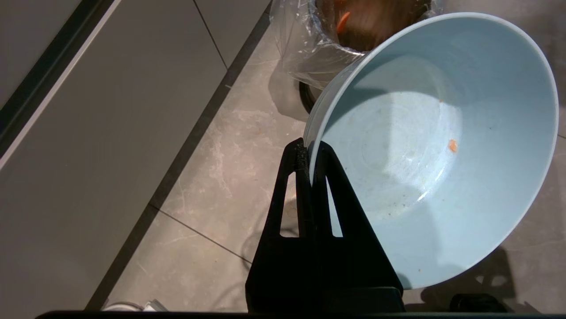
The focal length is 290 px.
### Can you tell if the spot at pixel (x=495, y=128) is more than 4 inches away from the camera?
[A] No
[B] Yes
B

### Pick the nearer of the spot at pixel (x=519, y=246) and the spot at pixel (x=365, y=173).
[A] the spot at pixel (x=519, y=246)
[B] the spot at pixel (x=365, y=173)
B

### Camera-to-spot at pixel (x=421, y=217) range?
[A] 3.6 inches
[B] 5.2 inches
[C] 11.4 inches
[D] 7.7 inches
D

